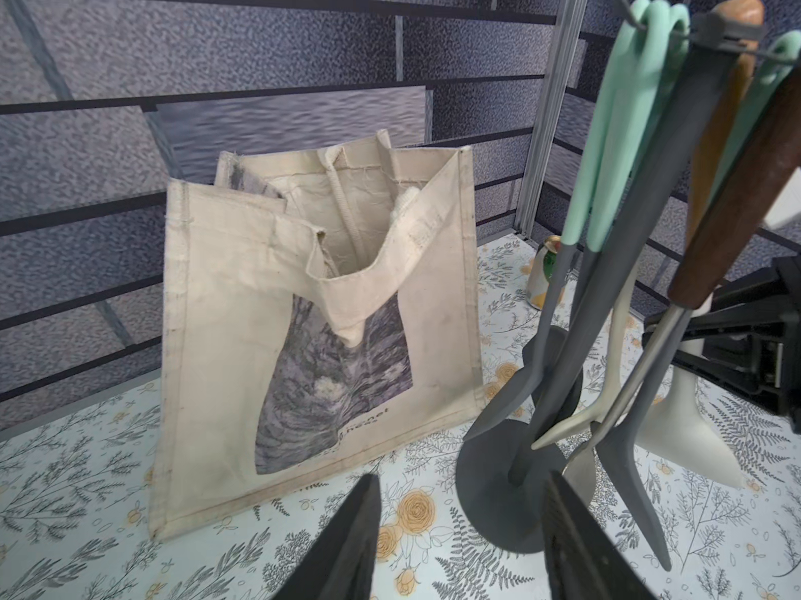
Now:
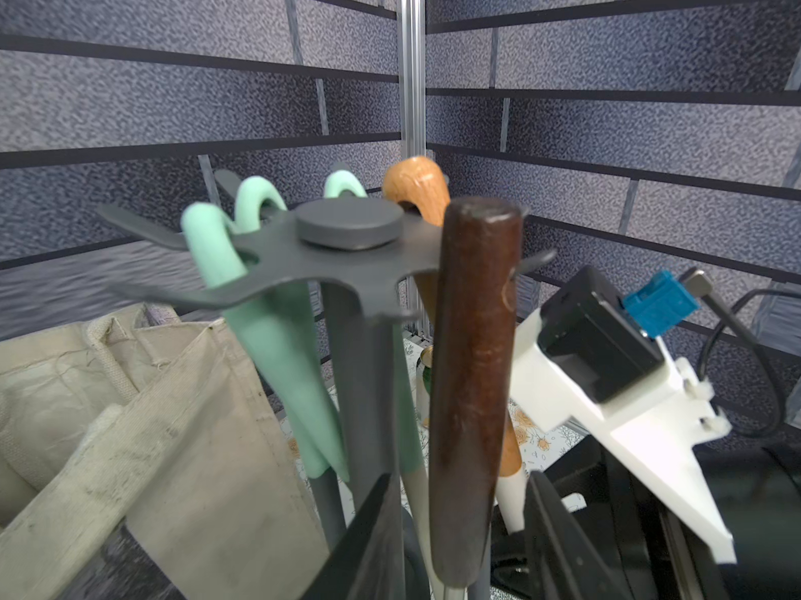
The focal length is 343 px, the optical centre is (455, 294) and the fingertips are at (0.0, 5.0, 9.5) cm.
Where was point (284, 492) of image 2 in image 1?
[463, 301]
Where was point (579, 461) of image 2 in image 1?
[757, 279]
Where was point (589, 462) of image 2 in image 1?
[767, 278]
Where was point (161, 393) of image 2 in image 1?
[436, 189]
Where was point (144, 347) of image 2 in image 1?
[393, 165]
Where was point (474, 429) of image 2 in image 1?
[775, 178]
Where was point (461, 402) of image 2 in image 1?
[775, 155]
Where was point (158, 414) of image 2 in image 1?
[434, 202]
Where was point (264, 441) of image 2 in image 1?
[462, 256]
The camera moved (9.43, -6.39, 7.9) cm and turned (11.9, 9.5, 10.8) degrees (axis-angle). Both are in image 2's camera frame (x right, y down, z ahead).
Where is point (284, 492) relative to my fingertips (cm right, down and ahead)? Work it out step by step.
Same point in image 1: (463, 301)
Lens distortion: small
With the camera's turn undone = (463, 301) rotated by (-11.9, -9.5, -10.8) degrees = (414, 378)
Parallax in x = 414 - 284 = 130 px
Pixels from centre = 414 - 455 = -41 px
Depth = (focal length * move right - pixels from centre * move ahead) / parallax = (343 * 9.43 - (-41) * 7.9) / 130 = (3234.49 - (-323.9)) / 130 = 3558.39 / 130 = 27.4 cm
Right of the camera: about -13.8 cm
Down from the camera: about 14.9 cm
Offset = (right, down, depth) - fingertips = (-13.8, 14.9, 27.4) - (0.0, 5.0, 9.5) = (-13.8, 9.9, 17.9) cm
Between the fingers? no
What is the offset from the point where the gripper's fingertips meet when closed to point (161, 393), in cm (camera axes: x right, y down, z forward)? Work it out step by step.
Same point in image 1: (436, 189)
Lens distortion: small
With the camera's turn undone = (436, 189) rotated by (-11.9, -9.5, -10.8) degrees = (367, 272)
Parallax in x = 367 - 161 = 206 px
Pixels from centre = 367 - 455 = -88 px
Depth = (focal length * move right - pixels from centre * move ahead) / parallax = (343 * 9.43 - (-88) * 7.9) / 206 = (3234.49 - (-695.2)) / 206 = 3929.69 / 206 = 19.1 cm
Right of the camera: about -16.4 cm
Down from the camera: about 5.2 cm
Offset = (right, down, depth) - fingertips = (-16.4, 5.2, 19.1) - (0.0, 5.0, 9.5) = (-16.4, 0.2, 9.6) cm
Between the fingers? no
